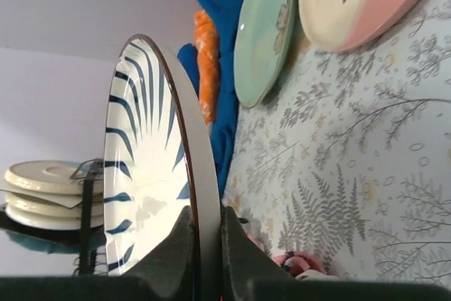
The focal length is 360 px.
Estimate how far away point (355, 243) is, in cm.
27.4
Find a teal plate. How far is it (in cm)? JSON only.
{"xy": [266, 18], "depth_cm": 47.4}
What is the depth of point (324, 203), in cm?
32.1
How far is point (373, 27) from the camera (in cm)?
25.7
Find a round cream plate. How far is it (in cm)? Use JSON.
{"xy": [43, 176], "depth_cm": 64.8}
